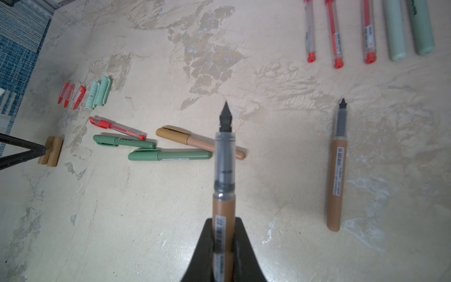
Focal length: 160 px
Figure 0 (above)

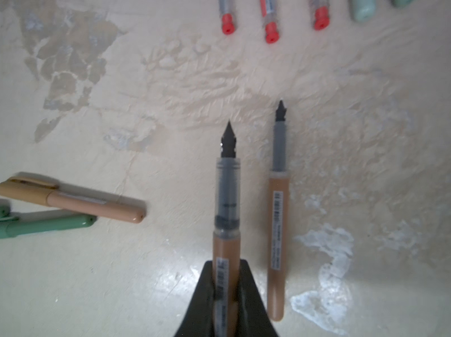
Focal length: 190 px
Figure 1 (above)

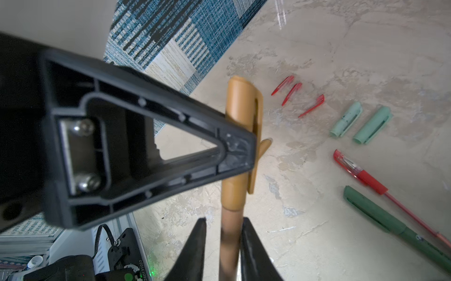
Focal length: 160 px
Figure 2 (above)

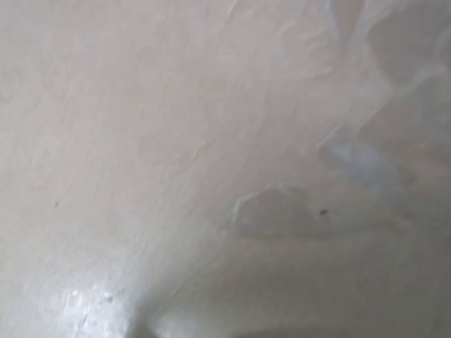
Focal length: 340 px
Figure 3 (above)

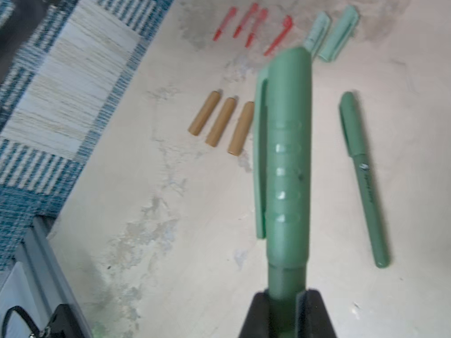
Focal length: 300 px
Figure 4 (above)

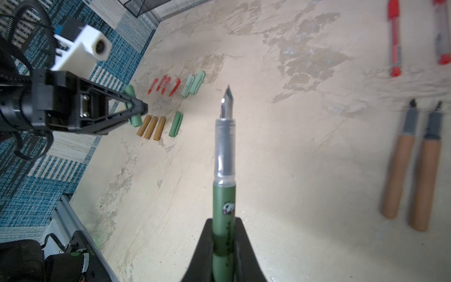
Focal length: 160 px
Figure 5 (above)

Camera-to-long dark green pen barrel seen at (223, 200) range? 7.6 centimeters.
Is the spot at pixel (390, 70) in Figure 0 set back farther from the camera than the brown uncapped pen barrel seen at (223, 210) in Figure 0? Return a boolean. True
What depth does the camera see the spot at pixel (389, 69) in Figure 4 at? 23.8 centimeters.
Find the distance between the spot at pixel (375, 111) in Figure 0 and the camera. 15.9 centimeters.
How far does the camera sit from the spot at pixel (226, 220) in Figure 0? 7.3 centimeters.
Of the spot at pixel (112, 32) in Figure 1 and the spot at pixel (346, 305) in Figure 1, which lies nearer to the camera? The spot at pixel (346, 305) in Figure 1.
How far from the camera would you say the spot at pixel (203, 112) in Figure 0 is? 22.9 centimeters.
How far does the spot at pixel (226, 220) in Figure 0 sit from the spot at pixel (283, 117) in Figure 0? 14.8 centimeters.
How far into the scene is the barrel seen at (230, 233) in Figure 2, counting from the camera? 8.7 centimeters.
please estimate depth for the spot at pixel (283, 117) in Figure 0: 18.9 centimeters.
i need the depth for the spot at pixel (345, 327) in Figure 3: 9.3 centimeters.
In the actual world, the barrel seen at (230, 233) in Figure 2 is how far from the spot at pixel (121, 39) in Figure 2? 44.8 centimeters.
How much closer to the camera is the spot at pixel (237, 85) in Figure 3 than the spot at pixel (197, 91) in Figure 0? 14.3 centimeters.
